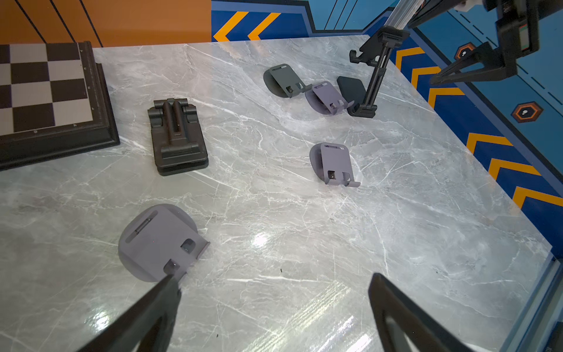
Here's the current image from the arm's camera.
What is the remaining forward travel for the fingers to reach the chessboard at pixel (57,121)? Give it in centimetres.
~17.4 cm.

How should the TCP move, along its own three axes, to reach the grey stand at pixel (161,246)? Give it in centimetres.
12.8 cm to the left, 8.1 cm down, 10.1 cm forward.

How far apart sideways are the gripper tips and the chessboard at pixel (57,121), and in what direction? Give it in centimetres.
26.0 cm to the left.

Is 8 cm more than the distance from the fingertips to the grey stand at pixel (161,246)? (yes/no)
No.

